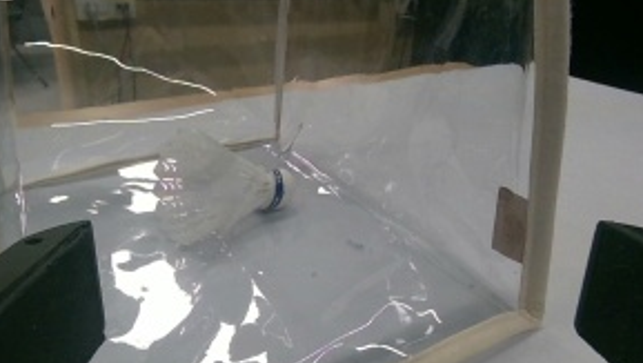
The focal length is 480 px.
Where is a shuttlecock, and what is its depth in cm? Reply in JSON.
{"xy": [223, 190], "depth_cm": 31.8}
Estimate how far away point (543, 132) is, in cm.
17.9
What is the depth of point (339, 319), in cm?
22.1
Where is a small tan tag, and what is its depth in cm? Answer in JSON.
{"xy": [512, 223], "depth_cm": 20.5}
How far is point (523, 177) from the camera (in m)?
0.20
